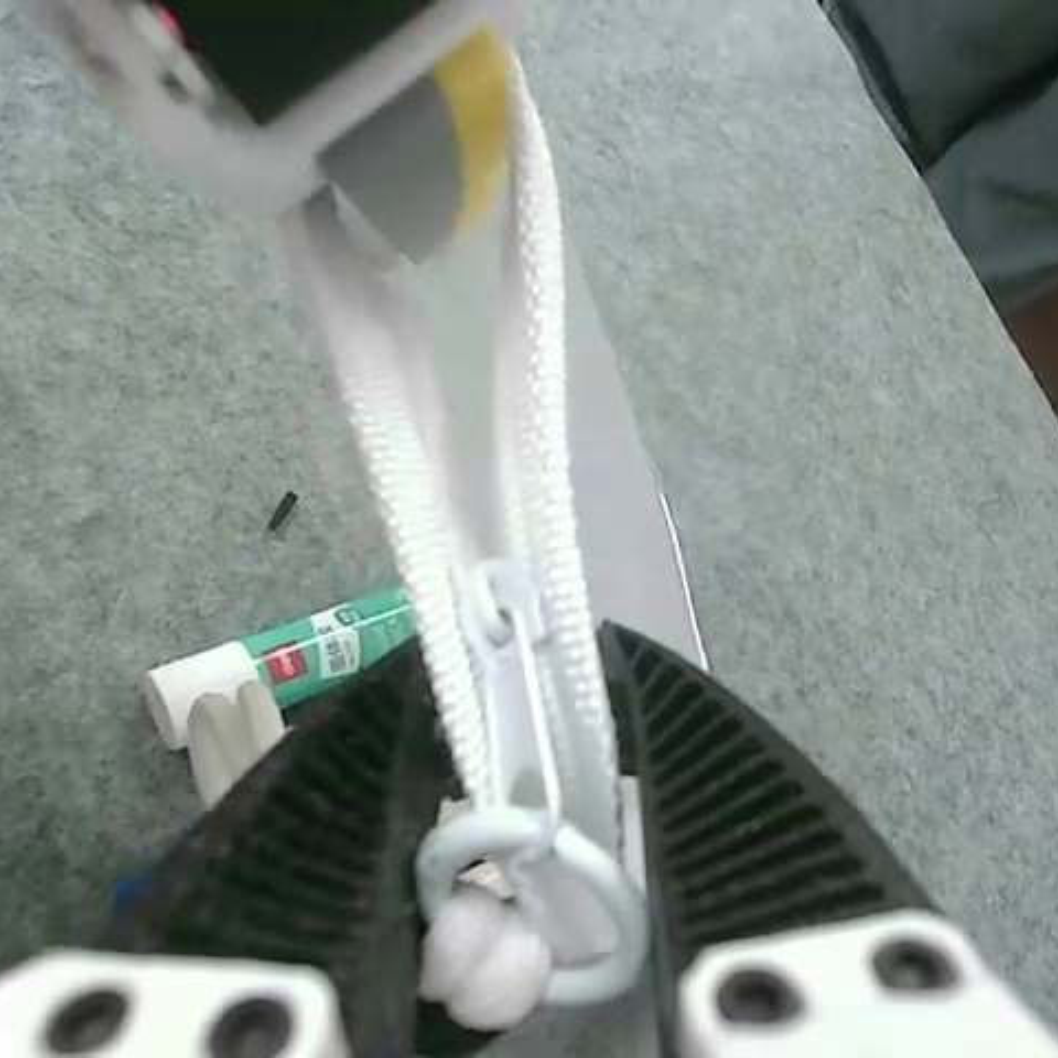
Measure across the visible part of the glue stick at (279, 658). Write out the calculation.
Physical size ≈ 1.8 cm
Opposite edges: (269, 631), (296, 701)
Size in pixels = √((296 − 269)² + (701 − 631)²) = 75 px
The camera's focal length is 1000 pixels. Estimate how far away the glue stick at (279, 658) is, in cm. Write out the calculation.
Distance = focal length × physical size ÷ size in pixels = 1000 × 1.8 ÷ 75 = 24.0 cm
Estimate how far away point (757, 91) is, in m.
0.46
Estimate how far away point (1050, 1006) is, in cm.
33.6
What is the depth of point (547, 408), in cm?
11.3
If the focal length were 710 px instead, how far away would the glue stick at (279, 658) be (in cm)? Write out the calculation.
Distance = focal length × physical size ÷ size in pixels = 710 × 1.8 ÷ 75 = 17.0 cm
